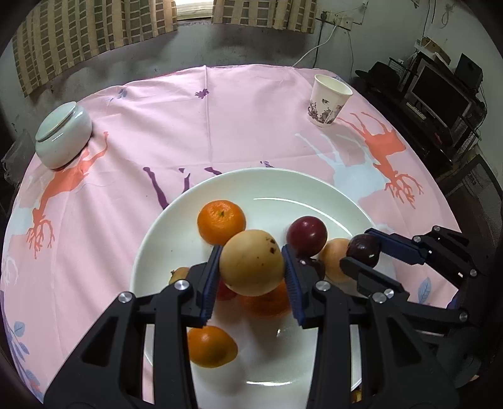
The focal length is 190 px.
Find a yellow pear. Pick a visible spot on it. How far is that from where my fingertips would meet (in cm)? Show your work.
Where the fingertips would meet: pixel (251, 250), depth ≈ 13.1 cm
Yellow pear: pixel (252, 262), depth ≈ 9.1 cm
Forward = object depth - fingertip depth = 9.1 - 13.1 = -4.0 cm
Right of the fingertips ≈ 0.1 cm
Down from the fingertips ≈ -0.4 cm
Distance = √(forward² + right² + down²) = √((-4.0)² + 0.1² + (-0.4)²) = 4.0 cm
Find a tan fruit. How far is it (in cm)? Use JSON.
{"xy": [334, 258], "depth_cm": 16.2}
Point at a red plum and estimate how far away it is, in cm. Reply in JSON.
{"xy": [307, 232], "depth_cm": 16.6}
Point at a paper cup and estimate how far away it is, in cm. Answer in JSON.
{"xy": [328, 100], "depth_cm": 27.0}
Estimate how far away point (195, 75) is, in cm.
37.9
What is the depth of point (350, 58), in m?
0.822
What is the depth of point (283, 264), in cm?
10.0
